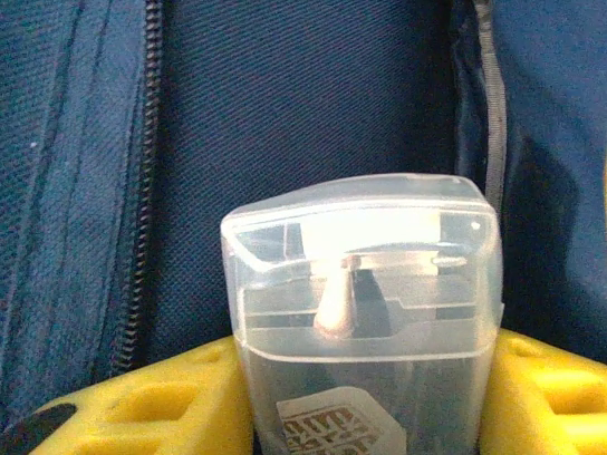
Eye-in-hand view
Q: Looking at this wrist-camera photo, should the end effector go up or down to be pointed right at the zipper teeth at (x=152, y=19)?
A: Up
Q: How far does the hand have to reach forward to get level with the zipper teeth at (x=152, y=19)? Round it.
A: 0.02 m
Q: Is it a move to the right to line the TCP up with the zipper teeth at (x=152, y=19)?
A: No
